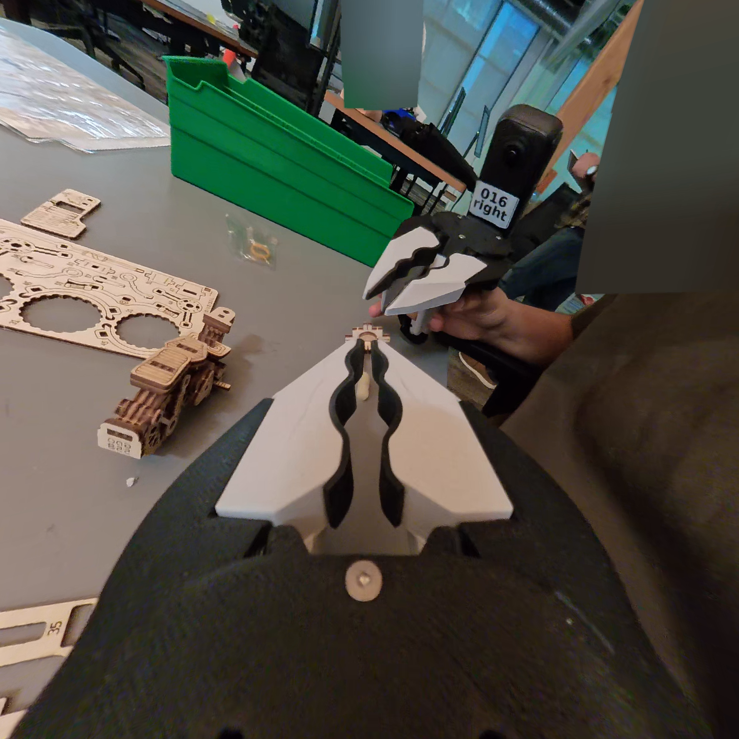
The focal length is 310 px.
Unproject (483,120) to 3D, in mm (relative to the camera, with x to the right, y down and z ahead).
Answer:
(866, -1897, 2361)

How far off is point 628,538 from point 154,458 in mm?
278

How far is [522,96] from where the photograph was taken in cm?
453.3

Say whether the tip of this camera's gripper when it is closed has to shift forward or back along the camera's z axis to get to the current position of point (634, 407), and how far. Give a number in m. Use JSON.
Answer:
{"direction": "forward", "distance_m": 0.080}

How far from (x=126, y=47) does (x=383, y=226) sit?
4.64 m

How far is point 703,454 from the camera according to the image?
0.18 meters

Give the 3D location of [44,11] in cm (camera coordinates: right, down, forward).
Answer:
(-238.6, -262.3, 227.3)

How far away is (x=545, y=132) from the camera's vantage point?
20.8 cm

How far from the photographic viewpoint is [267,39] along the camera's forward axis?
7.504 feet

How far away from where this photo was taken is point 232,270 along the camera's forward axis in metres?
0.29

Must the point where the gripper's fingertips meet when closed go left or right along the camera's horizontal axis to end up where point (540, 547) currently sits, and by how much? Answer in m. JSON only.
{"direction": "right", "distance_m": 0.032}

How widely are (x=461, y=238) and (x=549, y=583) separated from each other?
253 mm

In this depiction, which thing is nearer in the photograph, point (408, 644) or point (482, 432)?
point (408, 644)

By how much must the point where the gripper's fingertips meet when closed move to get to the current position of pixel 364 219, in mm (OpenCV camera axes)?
(-7, -178, 246)

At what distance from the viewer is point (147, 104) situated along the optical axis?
0.47m

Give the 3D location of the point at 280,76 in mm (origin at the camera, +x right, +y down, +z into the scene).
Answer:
(-722, -2379, 2513)

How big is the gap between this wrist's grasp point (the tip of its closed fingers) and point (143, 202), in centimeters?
29.5

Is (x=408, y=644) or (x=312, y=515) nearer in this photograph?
(x=408, y=644)

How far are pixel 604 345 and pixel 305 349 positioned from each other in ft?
0.90

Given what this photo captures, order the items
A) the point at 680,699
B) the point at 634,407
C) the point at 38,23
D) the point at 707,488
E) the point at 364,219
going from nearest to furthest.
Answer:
the point at 680,699 → the point at 707,488 → the point at 634,407 → the point at 364,219 → the point at 38,23

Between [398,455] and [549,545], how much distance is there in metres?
0.04

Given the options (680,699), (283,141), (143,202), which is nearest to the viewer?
(680,699)

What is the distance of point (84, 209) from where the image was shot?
0.808 feet

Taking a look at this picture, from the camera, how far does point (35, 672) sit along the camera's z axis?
97mm

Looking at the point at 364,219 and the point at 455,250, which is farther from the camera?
the point at 364,219

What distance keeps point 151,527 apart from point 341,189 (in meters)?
0.40

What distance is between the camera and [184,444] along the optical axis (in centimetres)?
16.5
